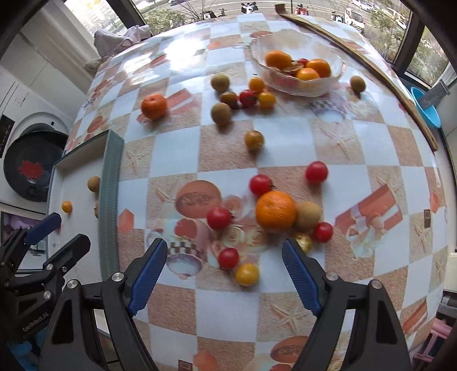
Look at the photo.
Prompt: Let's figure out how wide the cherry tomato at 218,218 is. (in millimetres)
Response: around 22 mm

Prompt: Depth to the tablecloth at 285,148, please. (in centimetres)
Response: around 17.8 cm

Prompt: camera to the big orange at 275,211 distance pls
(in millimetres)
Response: around 135 mm

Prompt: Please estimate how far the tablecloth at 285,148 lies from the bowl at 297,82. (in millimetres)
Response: around 77 mm

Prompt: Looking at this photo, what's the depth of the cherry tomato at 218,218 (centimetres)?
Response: around 15.8 cm

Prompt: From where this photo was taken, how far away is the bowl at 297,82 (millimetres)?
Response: around 150 mm

